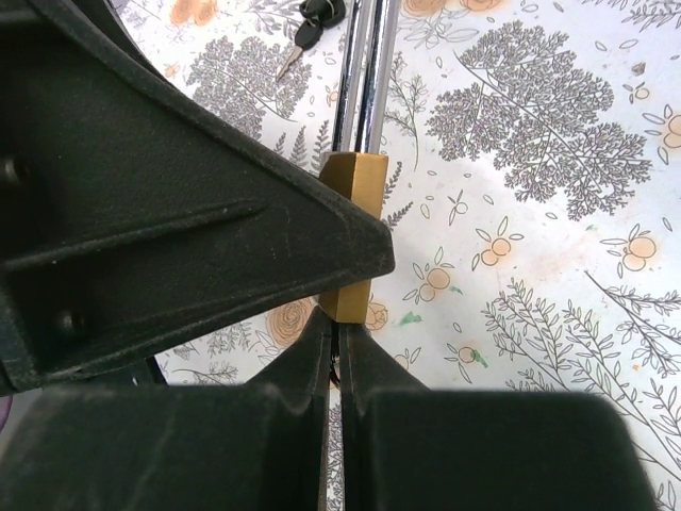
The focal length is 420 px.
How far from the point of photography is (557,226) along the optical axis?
0.677 feet

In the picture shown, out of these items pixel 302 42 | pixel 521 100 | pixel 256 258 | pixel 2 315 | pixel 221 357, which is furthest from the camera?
pixel 302 42

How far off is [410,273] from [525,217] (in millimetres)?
67

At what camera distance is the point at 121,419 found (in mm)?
33

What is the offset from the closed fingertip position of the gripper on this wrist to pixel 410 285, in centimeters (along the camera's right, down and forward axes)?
(4.1, -0.5, 8.8)

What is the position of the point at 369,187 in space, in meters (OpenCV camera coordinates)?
(0.007, -0.018, 0.106)

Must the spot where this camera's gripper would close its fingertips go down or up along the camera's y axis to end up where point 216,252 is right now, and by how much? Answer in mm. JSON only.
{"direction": "up", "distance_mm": 21}

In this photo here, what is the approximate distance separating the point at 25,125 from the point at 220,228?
0.130 feet

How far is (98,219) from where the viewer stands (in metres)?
0.084

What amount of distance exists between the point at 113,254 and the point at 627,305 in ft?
0.662

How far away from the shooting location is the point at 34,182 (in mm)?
79

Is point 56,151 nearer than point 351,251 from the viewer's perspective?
Yes

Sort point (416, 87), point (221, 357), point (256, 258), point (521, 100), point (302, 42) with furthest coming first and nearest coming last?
point (302, 42), point (221, 357), point (416, 87), point (521, 100), point (256, 258)

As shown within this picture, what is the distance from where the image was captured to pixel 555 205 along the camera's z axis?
0.209m

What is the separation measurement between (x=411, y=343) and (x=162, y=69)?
0.379 m

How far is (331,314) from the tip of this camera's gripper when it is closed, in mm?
34

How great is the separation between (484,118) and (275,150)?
0.153 m

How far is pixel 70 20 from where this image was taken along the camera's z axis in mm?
68

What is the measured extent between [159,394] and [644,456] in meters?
0.207

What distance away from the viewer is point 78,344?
83 mm

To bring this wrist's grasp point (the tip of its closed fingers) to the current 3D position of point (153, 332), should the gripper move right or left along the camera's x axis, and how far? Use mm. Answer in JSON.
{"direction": "left", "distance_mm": 38}

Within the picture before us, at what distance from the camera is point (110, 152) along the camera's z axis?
81mm

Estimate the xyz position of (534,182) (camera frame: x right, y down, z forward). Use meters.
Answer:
(0.101, -0.040, 0.217)

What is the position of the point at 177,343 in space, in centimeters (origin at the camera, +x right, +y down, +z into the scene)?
(-3.4, 1.7, 8.7)

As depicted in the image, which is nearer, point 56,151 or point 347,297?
point 56,151

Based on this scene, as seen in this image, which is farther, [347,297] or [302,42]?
[302,42]

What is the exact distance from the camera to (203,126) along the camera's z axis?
0.082 meters
